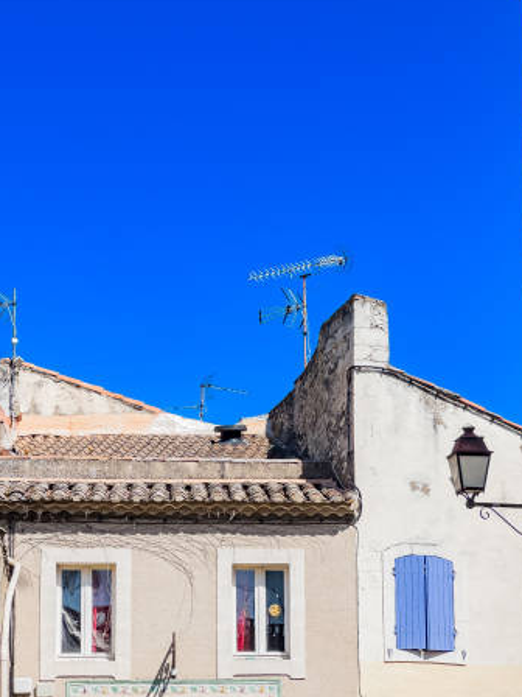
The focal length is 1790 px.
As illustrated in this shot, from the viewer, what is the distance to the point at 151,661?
86.9 feet

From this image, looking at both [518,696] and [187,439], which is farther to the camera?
[187,439]

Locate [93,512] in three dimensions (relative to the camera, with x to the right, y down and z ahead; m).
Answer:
(-2.48, 2.44, 26.63)

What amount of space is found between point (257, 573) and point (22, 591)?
11.6 feet

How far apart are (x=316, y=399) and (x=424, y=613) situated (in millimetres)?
4641

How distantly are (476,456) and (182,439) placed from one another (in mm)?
17384

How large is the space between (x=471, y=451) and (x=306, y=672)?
40.0 feet

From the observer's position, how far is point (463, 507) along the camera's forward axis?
27.3 meters

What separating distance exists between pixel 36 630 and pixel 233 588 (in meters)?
3.01

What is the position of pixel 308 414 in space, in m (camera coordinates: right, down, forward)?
(0.81, 1.13, 30.46)

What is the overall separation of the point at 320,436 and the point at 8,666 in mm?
6712

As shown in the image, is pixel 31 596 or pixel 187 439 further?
pixel 187 439

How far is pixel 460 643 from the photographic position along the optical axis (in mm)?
27008

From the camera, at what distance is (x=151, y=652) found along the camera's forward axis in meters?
26.5

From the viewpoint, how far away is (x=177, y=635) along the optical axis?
2658 centimetres

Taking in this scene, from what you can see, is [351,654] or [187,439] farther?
[187,439]

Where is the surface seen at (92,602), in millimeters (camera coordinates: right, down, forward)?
(-2513, 3787, 26712)

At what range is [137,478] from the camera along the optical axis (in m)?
27.9

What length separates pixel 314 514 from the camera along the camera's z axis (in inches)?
1059

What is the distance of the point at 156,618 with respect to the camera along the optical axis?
87.4 ft

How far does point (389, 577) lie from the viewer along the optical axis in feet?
88.7
